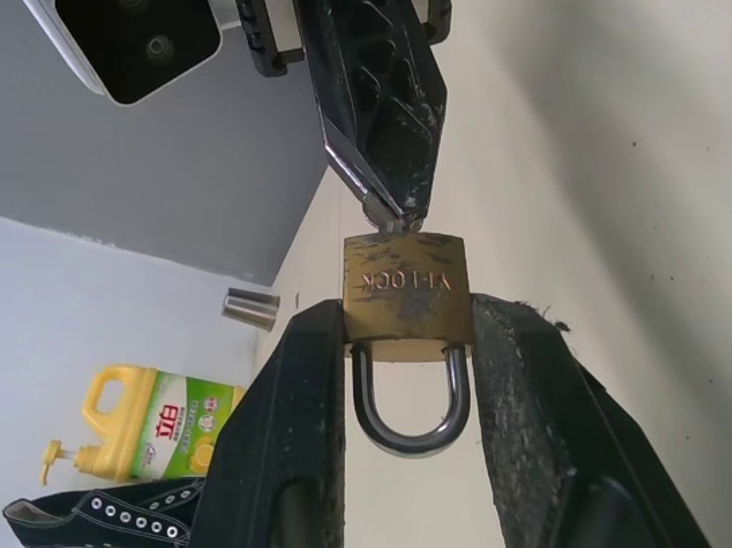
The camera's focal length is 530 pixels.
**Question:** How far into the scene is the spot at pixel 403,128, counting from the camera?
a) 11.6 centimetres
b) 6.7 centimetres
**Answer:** a) 11.6 centimetres

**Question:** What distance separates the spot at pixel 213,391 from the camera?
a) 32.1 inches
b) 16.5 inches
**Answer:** a) 32.1 inches

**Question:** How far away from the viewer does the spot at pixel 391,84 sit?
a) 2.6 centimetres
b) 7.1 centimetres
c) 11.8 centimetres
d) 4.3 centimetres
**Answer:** c) 11.8 centimetres

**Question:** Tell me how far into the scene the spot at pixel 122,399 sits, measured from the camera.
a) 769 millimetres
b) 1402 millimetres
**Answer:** a) 769 millimetres

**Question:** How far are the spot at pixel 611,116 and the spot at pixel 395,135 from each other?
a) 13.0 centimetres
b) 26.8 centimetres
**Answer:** a) 13.0 centimetres

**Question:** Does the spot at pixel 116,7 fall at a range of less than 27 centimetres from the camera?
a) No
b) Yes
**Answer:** b) Yes

